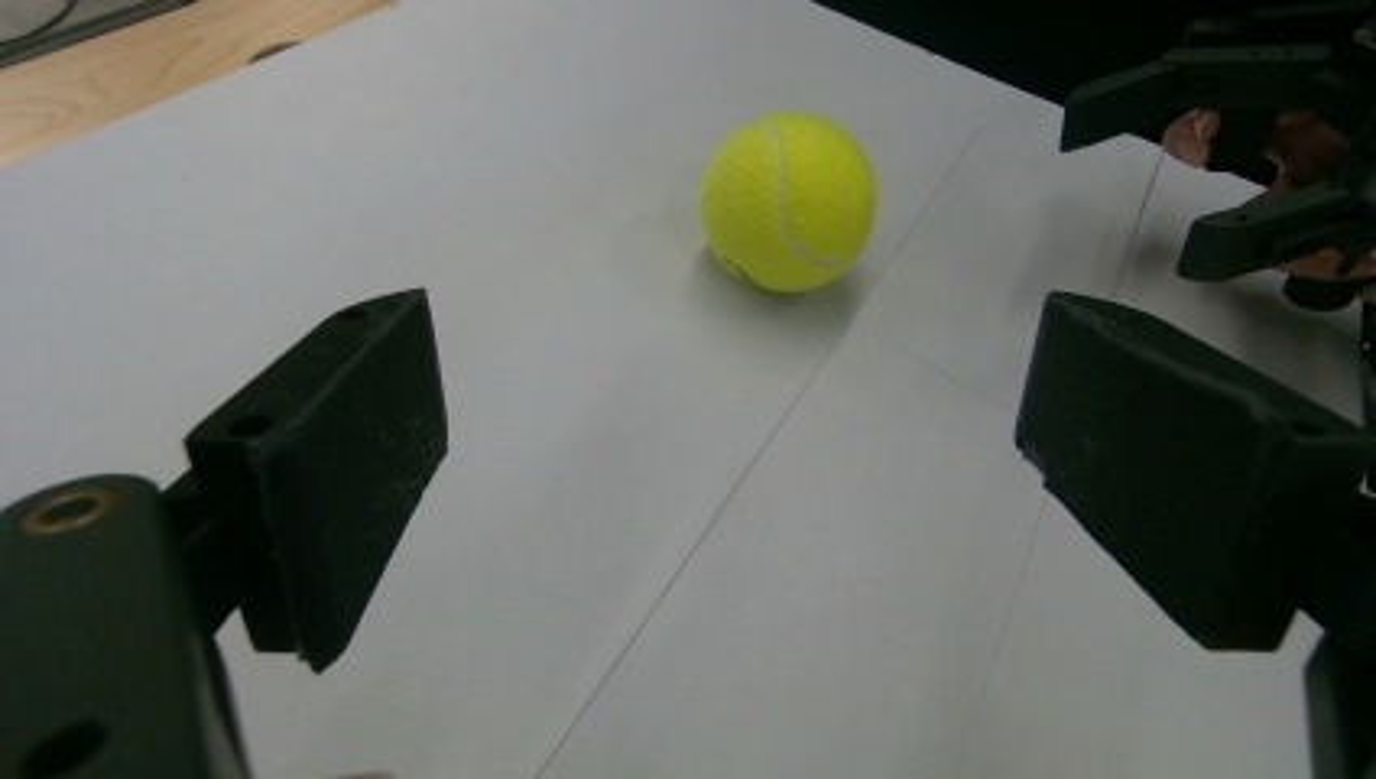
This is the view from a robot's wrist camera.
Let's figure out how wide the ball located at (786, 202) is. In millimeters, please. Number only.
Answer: 64
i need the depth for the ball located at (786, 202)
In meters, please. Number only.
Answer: 0.243
